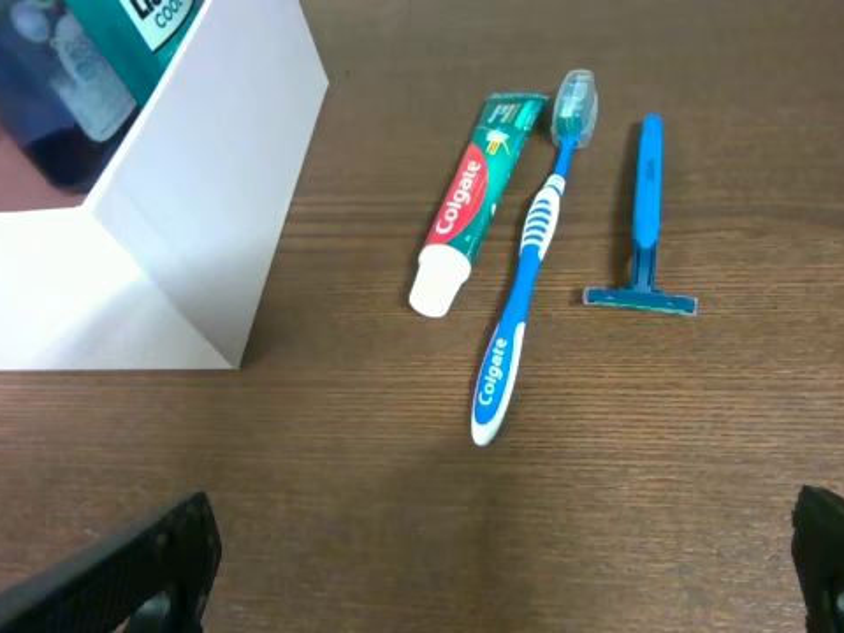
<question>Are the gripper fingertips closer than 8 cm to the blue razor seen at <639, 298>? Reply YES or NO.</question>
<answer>NO</answer>
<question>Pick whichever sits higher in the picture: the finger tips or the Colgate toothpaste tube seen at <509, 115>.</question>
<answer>the Colgate toothpaste tube seen at <509, 115></answer>
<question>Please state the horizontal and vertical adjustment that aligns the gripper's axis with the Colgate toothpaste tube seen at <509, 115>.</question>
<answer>right by 0.8 cm, up by 4.4 cm</answer>
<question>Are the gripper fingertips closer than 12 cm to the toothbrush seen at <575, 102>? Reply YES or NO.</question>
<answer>NO</answer>
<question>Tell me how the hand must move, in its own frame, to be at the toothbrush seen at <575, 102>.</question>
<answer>right by 3.9 cm, up by 5.0 cm, forward by 21.7 cm</answer>
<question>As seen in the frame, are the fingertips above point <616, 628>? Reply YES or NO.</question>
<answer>YES</answer>
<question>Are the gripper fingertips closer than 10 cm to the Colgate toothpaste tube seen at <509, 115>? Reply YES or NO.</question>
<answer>NO</answer>
